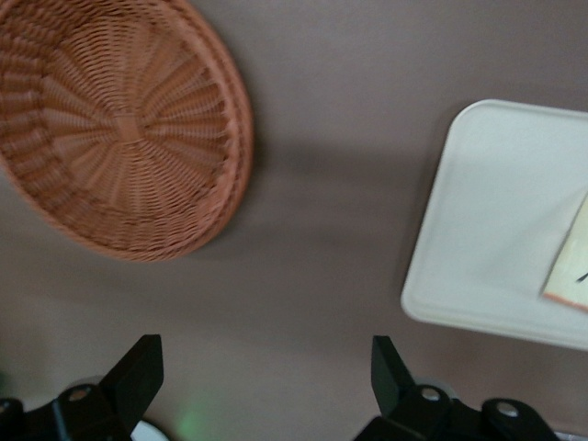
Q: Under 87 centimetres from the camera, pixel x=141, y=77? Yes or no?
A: yes
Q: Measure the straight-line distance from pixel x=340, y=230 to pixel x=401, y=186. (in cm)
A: 8.6
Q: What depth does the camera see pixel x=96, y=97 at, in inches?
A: 15.3
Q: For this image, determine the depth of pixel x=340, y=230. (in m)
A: 0.428
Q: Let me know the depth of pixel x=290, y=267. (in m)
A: 0.456
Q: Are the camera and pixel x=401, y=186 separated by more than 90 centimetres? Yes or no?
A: no
